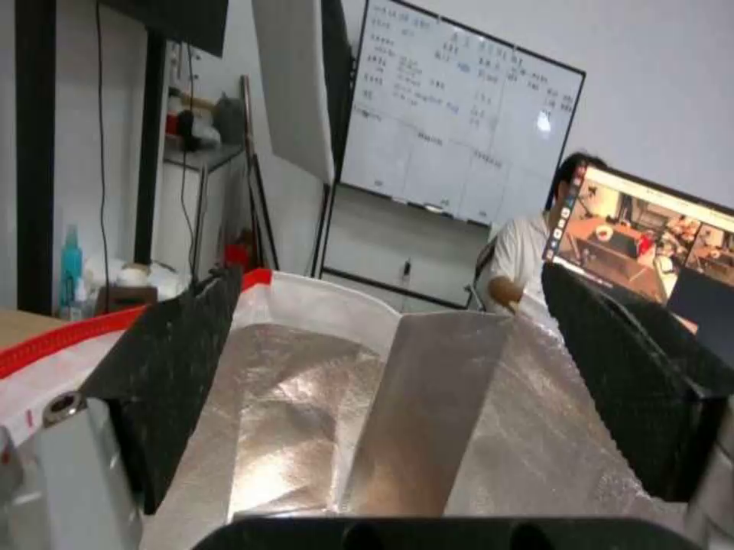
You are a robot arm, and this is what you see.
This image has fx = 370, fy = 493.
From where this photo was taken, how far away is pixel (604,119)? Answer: 273 cm
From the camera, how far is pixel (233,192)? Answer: 248 cm
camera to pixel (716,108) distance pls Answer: 274 cm
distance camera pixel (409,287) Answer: 307 cm
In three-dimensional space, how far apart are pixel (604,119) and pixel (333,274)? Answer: 221 cm
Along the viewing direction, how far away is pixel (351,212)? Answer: 286 cm
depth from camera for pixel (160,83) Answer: 118 cm
